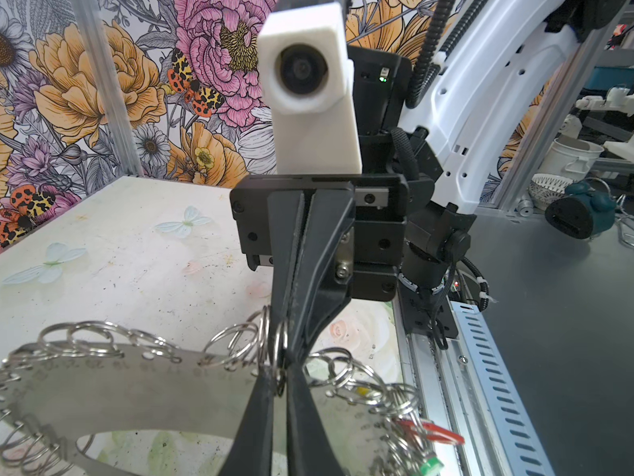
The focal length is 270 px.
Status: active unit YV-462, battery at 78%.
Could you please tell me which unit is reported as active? Unit YV-462
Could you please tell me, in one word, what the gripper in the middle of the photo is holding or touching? Wire
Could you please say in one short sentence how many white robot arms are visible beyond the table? There is one white robot arm.
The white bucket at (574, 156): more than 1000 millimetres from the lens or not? No.
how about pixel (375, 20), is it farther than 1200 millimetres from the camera No.
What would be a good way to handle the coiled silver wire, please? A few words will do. Grip it gently and avoid snagging.
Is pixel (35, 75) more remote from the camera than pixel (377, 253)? Yes.
